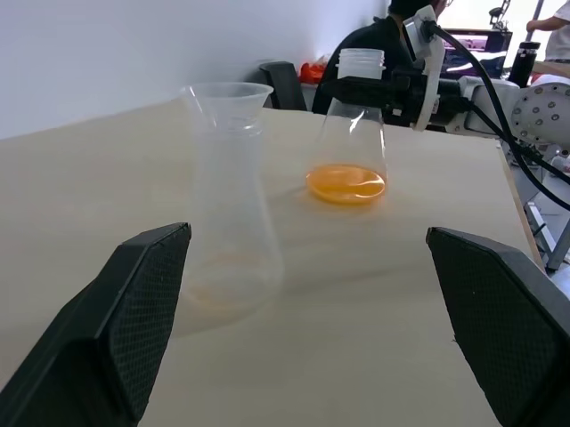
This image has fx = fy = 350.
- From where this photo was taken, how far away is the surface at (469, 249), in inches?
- Roughly 3.2 in.
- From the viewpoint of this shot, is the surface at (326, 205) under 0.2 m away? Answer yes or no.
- No.
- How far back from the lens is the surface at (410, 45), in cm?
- Roughly 30.6 cm.
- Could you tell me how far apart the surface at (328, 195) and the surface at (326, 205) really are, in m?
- Roughly 0.016 m.
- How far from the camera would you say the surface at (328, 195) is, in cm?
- Roughly 38.1 cm.
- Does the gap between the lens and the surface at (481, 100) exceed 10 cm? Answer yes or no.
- Yes.
